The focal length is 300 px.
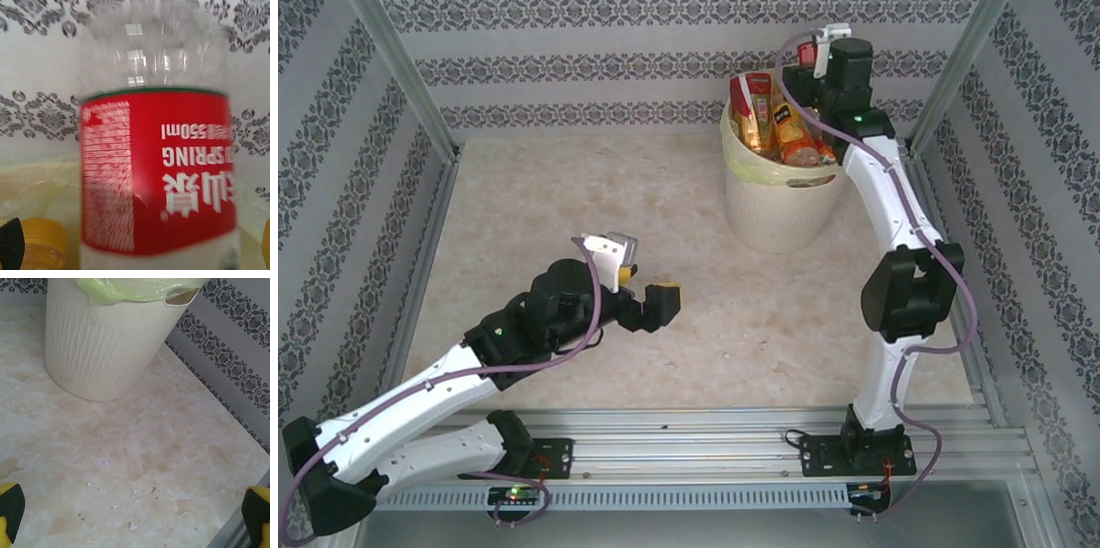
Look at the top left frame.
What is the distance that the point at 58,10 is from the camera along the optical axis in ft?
0.778

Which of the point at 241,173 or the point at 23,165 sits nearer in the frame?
the point at 23,165

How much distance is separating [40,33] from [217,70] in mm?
161

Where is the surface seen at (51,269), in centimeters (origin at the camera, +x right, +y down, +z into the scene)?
(-4.2, 6.8, 15.3)

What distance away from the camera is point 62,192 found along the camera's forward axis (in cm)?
17.1

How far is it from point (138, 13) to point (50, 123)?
159 mm

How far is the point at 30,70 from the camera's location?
0.923 feet

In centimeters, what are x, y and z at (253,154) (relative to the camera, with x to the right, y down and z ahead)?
(14.0, 2.3, 34.9)

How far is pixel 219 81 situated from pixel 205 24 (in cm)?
6.1

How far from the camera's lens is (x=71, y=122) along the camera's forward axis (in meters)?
0.327

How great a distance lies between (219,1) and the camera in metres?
0.225

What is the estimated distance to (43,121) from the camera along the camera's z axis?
0.328m

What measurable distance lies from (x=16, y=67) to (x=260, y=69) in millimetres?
227

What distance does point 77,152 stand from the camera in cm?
36.5

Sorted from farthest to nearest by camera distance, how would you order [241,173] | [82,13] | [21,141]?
[241,173] > [21,141] > [82,13]

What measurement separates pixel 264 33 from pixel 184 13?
7.0cm

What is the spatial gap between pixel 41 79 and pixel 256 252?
23.6cm

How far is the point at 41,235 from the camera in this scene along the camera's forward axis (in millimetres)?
159

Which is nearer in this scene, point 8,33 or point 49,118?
point 8,33

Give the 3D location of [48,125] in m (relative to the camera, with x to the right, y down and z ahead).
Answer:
(-0.096, -0.010, 0.332)

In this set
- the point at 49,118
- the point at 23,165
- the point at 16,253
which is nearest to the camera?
the point at 16,253

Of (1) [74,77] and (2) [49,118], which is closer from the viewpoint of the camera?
(1) [74,77]

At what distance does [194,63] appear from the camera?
26.6cm
